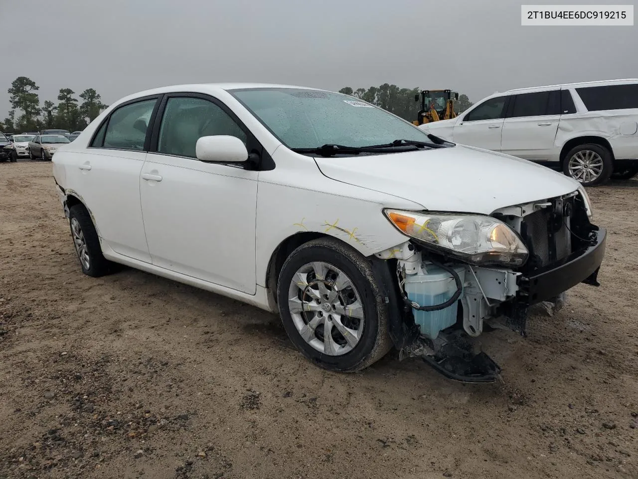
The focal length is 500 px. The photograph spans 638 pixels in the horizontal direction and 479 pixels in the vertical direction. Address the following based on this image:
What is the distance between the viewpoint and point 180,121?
3.63 metres

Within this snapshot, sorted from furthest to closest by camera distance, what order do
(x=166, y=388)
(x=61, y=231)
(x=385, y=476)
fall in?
1. (x=61, y=231)
2. (x=166, y=388)
3. (x=385, y=476)

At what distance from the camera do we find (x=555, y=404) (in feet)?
8.36

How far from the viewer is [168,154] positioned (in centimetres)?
359

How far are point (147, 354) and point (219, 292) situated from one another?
0.60 m

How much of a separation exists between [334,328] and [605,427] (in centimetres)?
140

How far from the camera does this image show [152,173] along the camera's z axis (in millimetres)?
3611

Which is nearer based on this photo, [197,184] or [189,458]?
[189,458]

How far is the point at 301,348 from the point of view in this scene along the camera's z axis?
2.96 m

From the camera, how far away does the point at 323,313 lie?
9.20 ft

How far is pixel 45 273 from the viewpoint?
16.3 feet

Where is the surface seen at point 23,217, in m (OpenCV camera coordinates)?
(-4.89, -0.36, 8.25)

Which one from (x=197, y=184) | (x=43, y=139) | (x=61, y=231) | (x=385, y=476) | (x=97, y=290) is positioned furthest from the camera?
(x=43, y=139)

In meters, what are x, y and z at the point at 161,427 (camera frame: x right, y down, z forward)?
(-0.76, 0.91, 2.42)

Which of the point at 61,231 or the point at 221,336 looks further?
the point at 61,231

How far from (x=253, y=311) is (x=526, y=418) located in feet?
6.83

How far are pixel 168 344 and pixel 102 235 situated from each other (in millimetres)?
1508

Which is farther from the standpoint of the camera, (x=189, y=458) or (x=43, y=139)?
(x=43, y=139)

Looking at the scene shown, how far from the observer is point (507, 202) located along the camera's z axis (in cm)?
249

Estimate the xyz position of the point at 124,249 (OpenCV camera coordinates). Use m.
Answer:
(-1.61, 0.08, 4.12)

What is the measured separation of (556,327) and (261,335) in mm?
2029

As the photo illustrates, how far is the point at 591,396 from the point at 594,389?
0.08 metres

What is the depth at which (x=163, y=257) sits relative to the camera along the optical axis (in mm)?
3697
